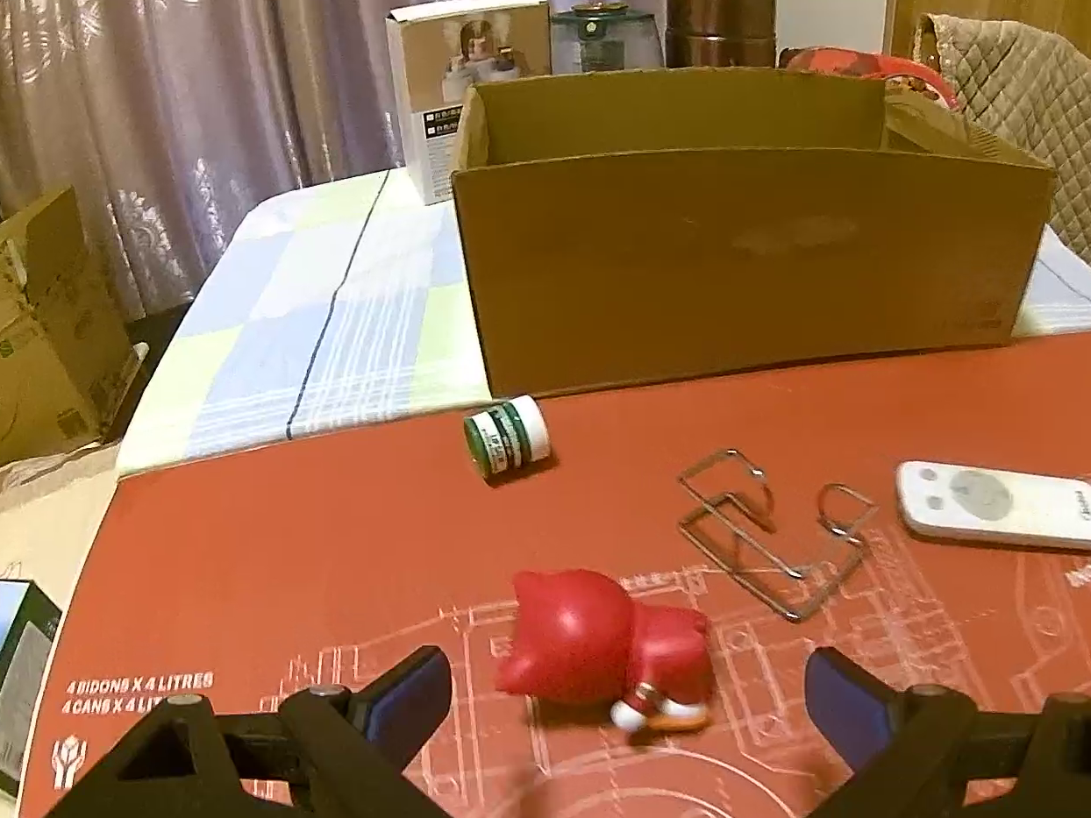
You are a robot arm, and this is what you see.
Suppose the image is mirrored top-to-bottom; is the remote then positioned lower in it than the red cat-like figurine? yes
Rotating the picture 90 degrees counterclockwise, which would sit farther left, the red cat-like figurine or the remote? the remote
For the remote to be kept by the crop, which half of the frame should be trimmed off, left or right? left
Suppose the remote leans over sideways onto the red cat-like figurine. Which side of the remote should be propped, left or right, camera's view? left
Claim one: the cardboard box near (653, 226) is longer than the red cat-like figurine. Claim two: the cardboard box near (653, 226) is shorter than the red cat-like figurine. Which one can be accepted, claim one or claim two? claim one
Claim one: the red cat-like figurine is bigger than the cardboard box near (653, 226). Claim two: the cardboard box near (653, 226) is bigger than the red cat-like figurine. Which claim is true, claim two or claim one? claim two
